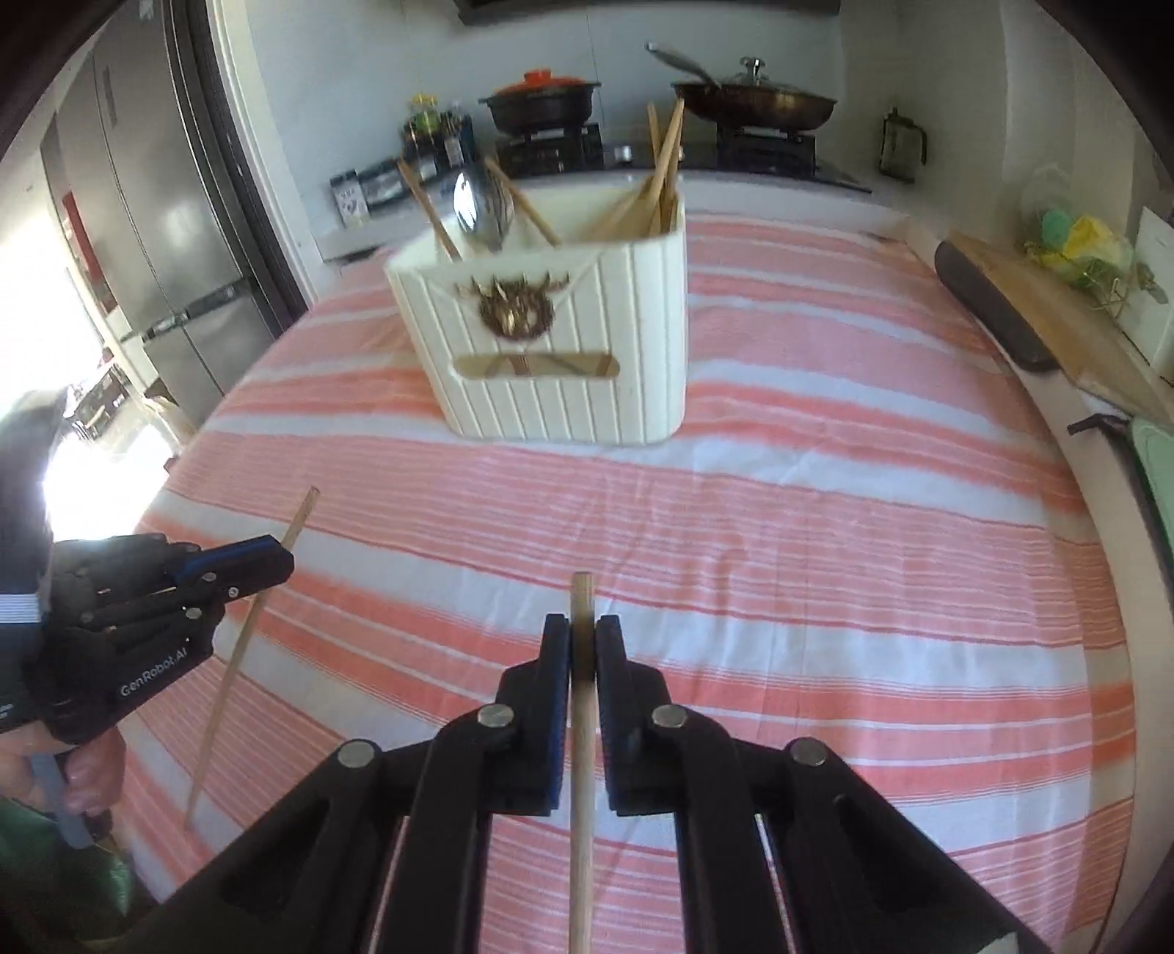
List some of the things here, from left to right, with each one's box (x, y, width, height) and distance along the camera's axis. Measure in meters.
1. white utensil holder: [386, 186, 302, 259], 0.214 m
2. seasoning bottle: [445, 101, 33, 66], 0.843 m
3. metal spoon: [453, 164, 61, 89], 0.259 m
4. gas stove: [497, 123, 111, 55], 0.688 m
5. gas stove: [715, 126, 103, 54], 0.569 m

